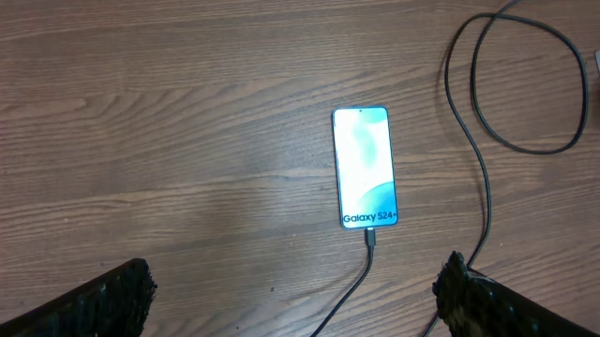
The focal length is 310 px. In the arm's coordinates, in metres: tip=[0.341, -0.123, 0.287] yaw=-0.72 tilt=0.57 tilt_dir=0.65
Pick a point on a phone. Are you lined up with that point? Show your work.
Phone: at (361, 123)
Where the gripper would land: (270, 219)
Error right in the picture ≈ 0.117 m
Error up in the picture ≈ 0.126 m
Picture right, in the arm's axes = (cos(yaw), sin(yaw)) = (cos(-0.72), sin(-0.72)) = (0.752, -0.659)
Picture up, in the arm's axes = (-sin(yaw), cos(yaw)) = (0.659, 0.752)
Move = error right × picture right + error up × picture up = 0.117 × (0.752, -0.659) + 0.126 × (0.659, 0.752) = (0.171, 0.018) m
Target = tip + move = (0.341, -0.123) + (0.171, 0.018) = (0.512, -0.105) m
Length of the move = √(0.171² + 0.018²) = 0.172 m
Lined up (within 0.02 m)? 0.172 ≥ 0.02, so no
